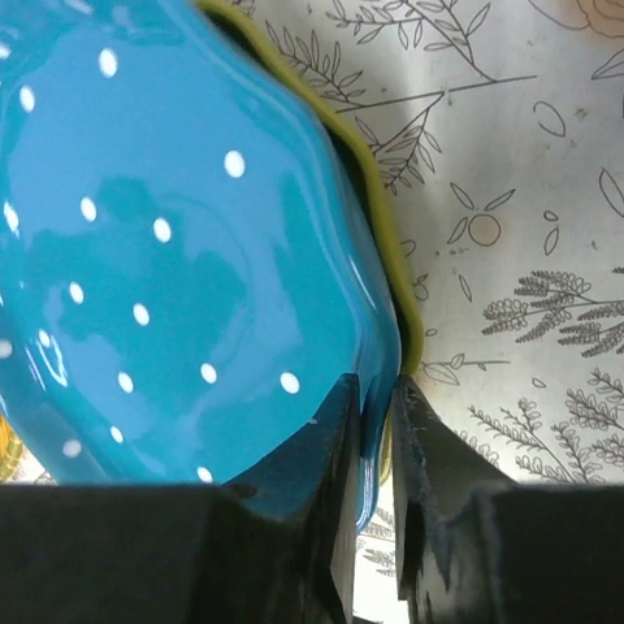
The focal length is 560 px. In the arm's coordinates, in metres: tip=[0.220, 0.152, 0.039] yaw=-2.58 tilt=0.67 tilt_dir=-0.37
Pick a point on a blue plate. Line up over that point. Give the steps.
Blue plate: pixel (157, 254)
Spot straight below the gripper: (419, 346)
Gap right in the image ≈ -0.082 m
Gap up in the image ≈ 0.027 m
Image right, in the arm's axes = (cos(yaw), sin(yaw)) = (cos(-2.58), sin(-2.58)) = (-0.846, -0.533)
Image up, in the arm's axes = (-sin(yaw), cos(yaw)) = (0.533, -0.846)
Move = gap right * image right + gap up * image up = -0.082 * (-0.846, -0.533) + 0.027 * (0.533, -0.846) = (0.084, 0.021) m
New position = tip + move = (0.220, 0.152) + (0.084, 0.021) = (0.304, 0.173) m
Distance to move = sqrt(0.084^2 + 0.021^2) = 0.087 m
Lined up before the move (within 0.02 m)? 0.087 >= 0.02, so no
